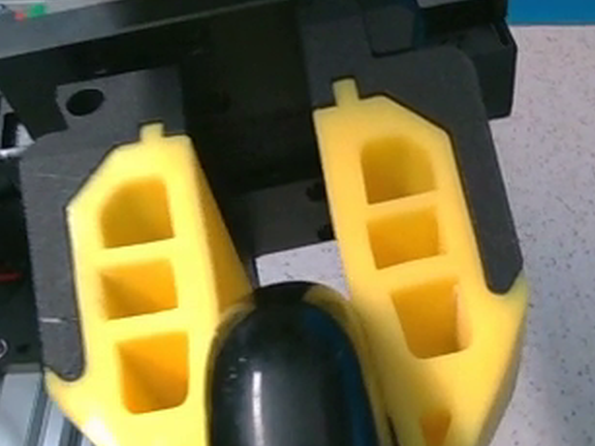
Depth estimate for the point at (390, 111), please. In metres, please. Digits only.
0.114
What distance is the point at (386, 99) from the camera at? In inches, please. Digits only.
4.5
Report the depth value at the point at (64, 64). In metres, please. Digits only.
0.130
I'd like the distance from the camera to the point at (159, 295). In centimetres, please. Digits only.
11.6
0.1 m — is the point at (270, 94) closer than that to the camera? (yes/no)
No
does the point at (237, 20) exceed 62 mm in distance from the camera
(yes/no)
Yes
